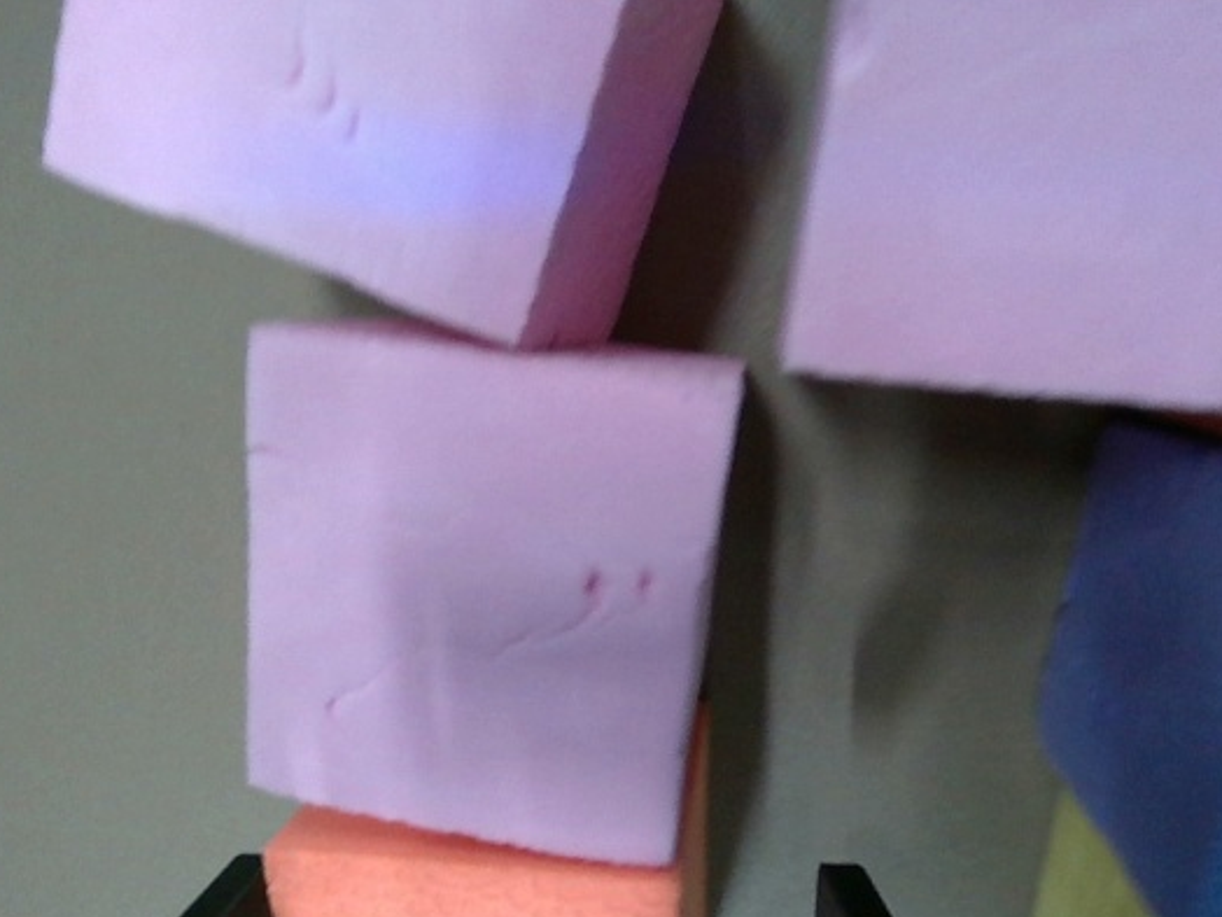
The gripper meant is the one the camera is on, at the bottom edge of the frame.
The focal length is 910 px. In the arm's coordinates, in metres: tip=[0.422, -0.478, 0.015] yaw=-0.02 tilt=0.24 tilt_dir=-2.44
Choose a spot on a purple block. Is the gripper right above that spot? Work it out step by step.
Purple block: pixel (1220, 698)
Spot straight below the gripper: (552, 909)
Offset right in the picture: about 0.089 m
Offset up in the picture: about 0.058 m
Picture right, in the arm's axes = (cos(yaw), sin(yaw)) = (cos(-0.02), sin(-0.02)) = (1.000, -0.020)
Picture up, in the arm's axes = (-sin(yaw), cos(yaw)) = (0.020, 1.000)
Move = offset right * picture right + offset up * picture up = 0.089 * (1.000, -0.020) + 0.058 * (0.020, 1.000) = (0.090, 0.056) m
New position = tip + move = (0.422, -0.478) + (0.090, 0.056) = (0.512, -0.422) m
Length of the move = sqrt(0.090^2 + 0.056^2) = 0.106 m
Lined up (within 0.02 m)? 0.106 >= 0.02, so no
